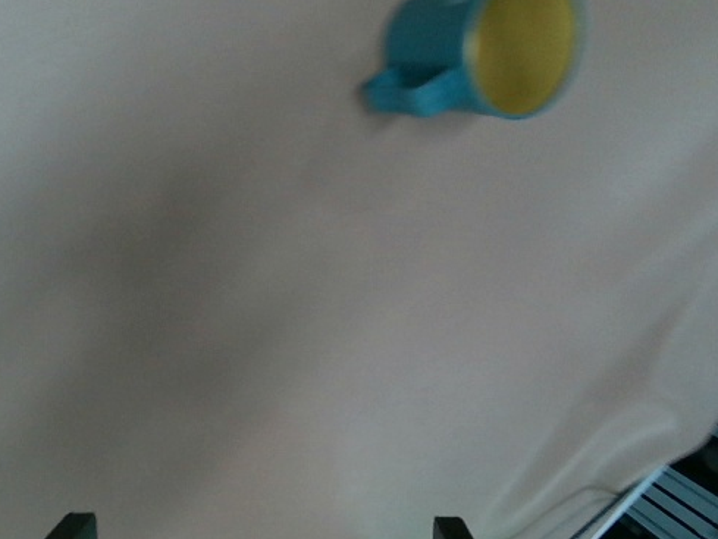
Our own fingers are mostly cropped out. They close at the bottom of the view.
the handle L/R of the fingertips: right
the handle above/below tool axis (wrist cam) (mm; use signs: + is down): -180
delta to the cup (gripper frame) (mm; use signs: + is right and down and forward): (142, -207, 212)
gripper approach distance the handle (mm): 198
